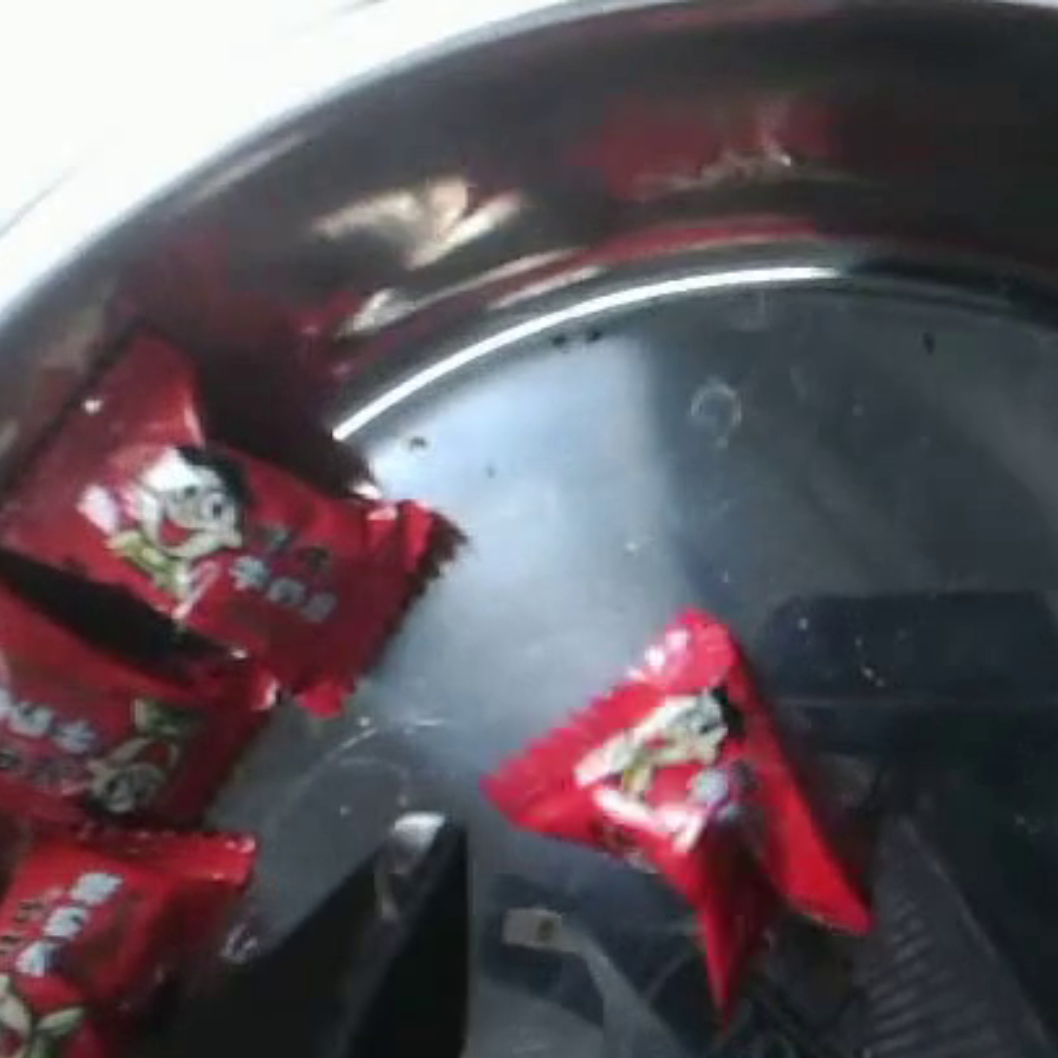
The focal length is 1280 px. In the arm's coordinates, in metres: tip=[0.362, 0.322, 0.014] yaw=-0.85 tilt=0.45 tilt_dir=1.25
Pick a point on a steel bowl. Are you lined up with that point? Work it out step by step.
Steel bowl: pixel (635, 287)
Spot straight below the gripper: (705, 877)
Offset right in the image ≈ -0.011 m
Offset up in the image ≈ 0.065 m
Image right, in the arm's axes = (cos(yaw), sin(yaw)) = (cos(-0.85), sin(-0.85)) = (0.660, -0.751)
Image up, in the arm's axes = (-sin(yaw), cos(yaw)) = (0.751, 0.660)
Move = offset right × image right + offset up × image up = -0.011 × (0.660, -0.751) + 0.065 × (0.751, 0.660) = (0.042, 0.051) m
New position = tip + move = (0.362, 0.322) + (0.042, 0.051) = (0.404, 0.373) m
Distance to move = √(0.042² + 0.051²) = 0.066 m
Lined up (within 0.02 m)? 0.066 ≥ 0.02, so no
